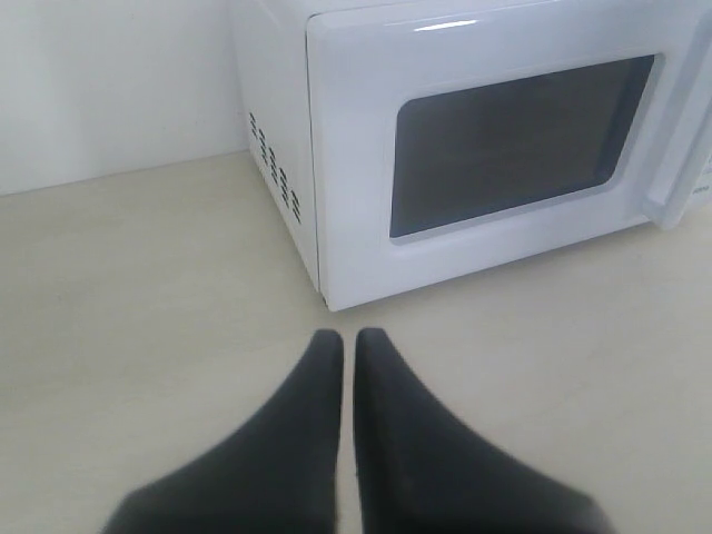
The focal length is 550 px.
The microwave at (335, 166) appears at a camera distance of 14.2 inches.
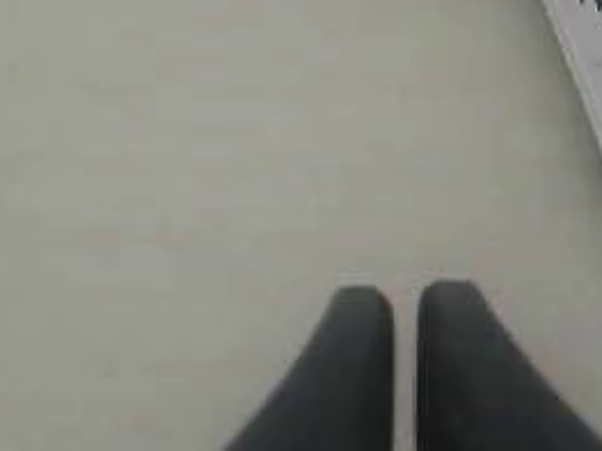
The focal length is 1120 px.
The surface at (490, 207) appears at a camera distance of 16.4 inches.
